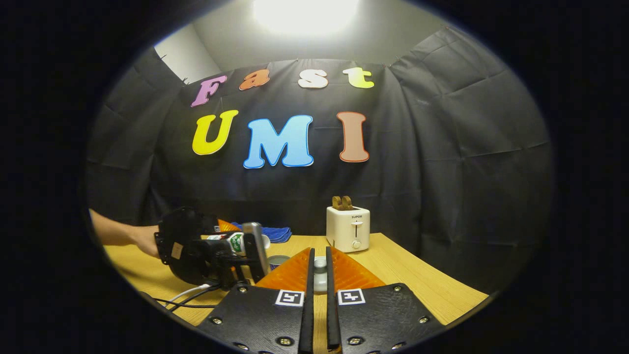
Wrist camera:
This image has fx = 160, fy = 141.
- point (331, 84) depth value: 0.826 m
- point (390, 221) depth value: 0.671 m
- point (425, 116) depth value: 0.574 m
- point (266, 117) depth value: 0.794 m
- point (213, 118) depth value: 0.785 m
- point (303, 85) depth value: 0.835 m
